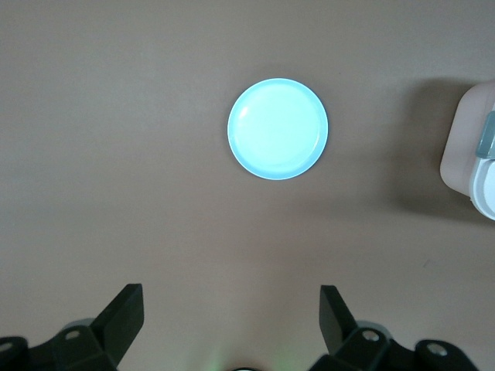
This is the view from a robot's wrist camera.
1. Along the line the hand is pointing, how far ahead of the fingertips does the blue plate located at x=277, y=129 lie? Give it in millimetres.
It's 417 mm.
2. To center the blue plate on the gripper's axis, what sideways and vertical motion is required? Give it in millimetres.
Jog 61 mm right and 139 mm up.
